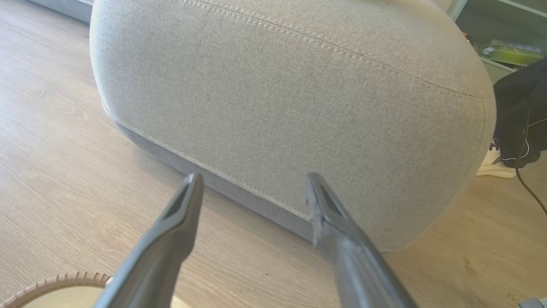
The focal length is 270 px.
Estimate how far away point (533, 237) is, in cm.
62.5
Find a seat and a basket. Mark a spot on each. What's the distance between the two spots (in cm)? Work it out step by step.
Seat: at (268, 99), depth: about 30.3 cm
Basket: at (43, 286), depth: about 21.5 cm
Offset across the image: about 25.8 cm
Depth offset = 30.3 - 21.5 = 8.8 cm
Straight-line distance = sqrt(offset across the image^2 + depth offset^2) = sqrt(25.8^2 + 8.8^2) = 27.3 cm
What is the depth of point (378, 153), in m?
0.277
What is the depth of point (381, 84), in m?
0.258
